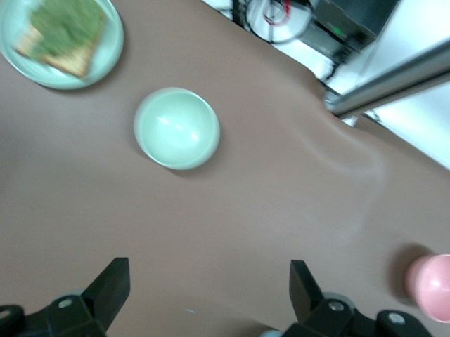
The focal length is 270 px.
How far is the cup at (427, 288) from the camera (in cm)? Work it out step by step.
Actual size ≈ 11.9 cm
Edge pixels: (427, 255), (427, 315)
Size in the image = 315 - 255 = 60 px
Depth = focal length × actual size / size in the image = 270 × 11.9 / 60 = 53.5 cm
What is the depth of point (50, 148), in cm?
47.6
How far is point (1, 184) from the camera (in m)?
0.461
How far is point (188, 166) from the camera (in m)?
0.464
